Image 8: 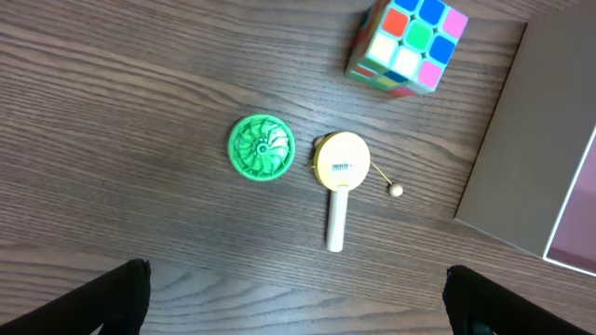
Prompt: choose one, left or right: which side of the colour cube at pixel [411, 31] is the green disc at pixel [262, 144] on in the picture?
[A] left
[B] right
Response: A

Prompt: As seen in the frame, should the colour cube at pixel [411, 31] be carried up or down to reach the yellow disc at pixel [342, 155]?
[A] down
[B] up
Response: A

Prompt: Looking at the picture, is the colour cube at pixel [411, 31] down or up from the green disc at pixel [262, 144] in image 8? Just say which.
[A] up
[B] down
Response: A

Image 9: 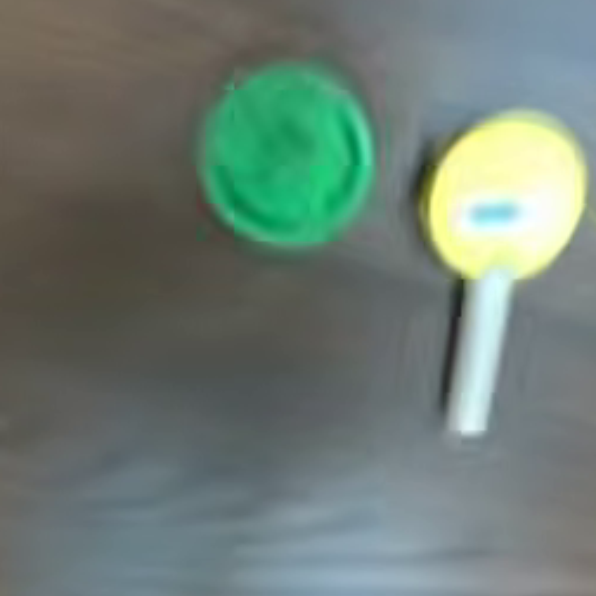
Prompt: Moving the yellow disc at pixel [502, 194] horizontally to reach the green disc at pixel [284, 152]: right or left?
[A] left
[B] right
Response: A

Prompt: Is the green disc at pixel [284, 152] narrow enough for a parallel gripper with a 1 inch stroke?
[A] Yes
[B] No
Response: B

